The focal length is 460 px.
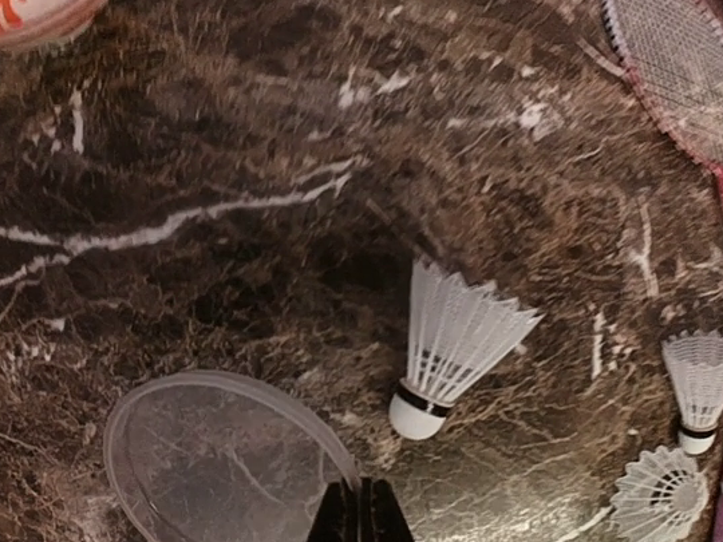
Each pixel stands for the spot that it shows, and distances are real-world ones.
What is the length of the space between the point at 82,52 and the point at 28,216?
100 millimetres

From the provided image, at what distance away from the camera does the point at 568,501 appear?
230 mm

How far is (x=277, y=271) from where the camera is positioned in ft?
0.710

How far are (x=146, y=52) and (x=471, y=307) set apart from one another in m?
0.216

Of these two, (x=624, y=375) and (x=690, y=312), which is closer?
(x=624, y=375)

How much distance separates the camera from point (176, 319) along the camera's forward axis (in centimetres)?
20.3

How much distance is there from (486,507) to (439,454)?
0.044 metres

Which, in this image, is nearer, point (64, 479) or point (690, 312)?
point (64, 479)

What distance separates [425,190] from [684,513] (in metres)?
0.265

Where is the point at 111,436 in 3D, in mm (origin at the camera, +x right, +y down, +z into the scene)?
(-65, 44, 103)

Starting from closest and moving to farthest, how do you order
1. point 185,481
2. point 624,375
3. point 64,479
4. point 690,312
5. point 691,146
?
point 185,481
point 64,479
point 624,375
point 690,312
point 691,146

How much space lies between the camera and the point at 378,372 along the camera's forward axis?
219 mm

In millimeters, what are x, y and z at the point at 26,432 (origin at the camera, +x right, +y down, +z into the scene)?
(-167, 83, 177)

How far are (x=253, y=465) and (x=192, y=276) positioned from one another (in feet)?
0.417

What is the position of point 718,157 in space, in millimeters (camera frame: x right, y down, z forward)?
(305, -93, 301)

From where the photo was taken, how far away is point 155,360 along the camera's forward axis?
198 mm

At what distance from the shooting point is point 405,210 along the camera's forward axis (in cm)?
23.4

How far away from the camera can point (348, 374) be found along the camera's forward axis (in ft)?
0.709

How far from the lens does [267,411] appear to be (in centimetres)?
10.1

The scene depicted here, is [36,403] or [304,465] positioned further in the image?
[36,403]

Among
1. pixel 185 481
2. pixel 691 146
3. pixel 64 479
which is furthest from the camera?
pixel 691 146

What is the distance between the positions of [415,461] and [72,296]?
0.616ft

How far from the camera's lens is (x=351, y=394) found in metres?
0.215
